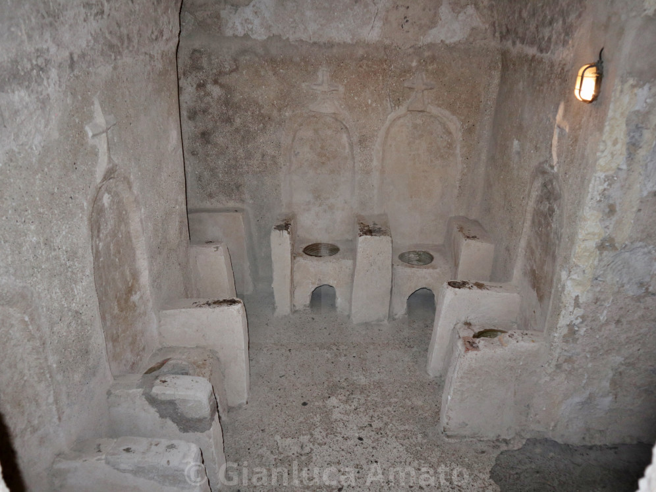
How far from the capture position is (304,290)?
5.69m

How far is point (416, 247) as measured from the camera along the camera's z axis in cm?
604

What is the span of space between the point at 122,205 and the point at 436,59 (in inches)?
148

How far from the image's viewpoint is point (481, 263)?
16.6 ft

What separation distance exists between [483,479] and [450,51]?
4335 mm

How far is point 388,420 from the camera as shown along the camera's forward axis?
4.13 meters

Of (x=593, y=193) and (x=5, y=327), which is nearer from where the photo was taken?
(x=5, y=327)

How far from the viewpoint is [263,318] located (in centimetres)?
567

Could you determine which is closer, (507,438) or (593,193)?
(593,193)

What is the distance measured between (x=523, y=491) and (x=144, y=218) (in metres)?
3.65

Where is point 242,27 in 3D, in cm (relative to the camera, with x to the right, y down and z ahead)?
(-94, -241, 497)

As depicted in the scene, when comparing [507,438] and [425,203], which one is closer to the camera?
[507,438]

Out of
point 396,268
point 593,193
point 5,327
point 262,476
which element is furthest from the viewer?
point 396,268

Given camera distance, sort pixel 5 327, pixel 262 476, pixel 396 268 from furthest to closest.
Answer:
1. pixel 396 268
2. pixel 262 476
3. pixel 5 327

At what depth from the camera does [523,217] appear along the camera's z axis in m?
4.20

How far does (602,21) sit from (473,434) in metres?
3.28

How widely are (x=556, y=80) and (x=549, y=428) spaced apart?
9.44 feet

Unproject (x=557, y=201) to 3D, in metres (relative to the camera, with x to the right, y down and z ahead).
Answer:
(1.81, -0.35, 3.54)

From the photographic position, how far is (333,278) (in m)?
5.58

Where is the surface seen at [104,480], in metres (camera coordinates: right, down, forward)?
(-1.37, 1.44, 2.75)

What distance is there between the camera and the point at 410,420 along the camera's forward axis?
412cm

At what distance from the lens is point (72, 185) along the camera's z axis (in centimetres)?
264

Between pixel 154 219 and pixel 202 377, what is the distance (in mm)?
1413
